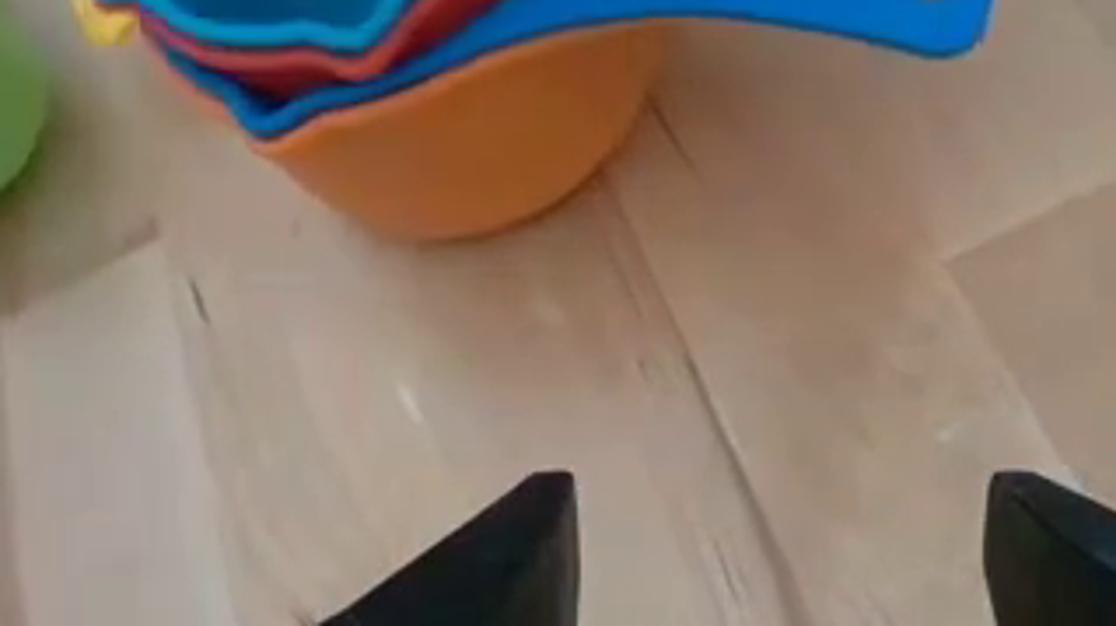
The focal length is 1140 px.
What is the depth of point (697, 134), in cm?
22.5
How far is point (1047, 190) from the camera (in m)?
0.202
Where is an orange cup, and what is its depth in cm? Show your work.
Pixel: (446, 159)
Edge pixels: (328, 202), (651, 86)
Apparent size = √((651 - 328)² + (202 - 86)²) = 343 px
Real size ≈ 6.3 cm
Depth = focal length · real size / apparent size = 1140 · 6.3 / 343 = 20.9 cm
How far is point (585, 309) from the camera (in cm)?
21.4
